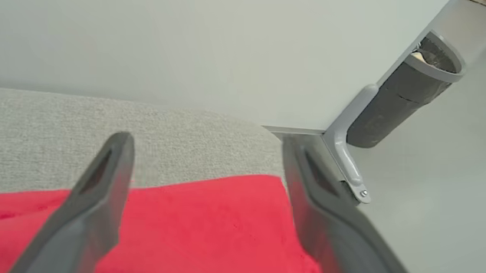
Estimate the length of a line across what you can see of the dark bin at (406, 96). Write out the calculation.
True size ≈ 36.0 cm
Endpoints: (360, 147), (451, 48)
Size in pixels = √((451 - 360)² + (147 - 48)²) = 134 px
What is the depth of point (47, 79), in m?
0.619
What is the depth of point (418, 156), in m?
1.262
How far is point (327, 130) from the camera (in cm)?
92.7
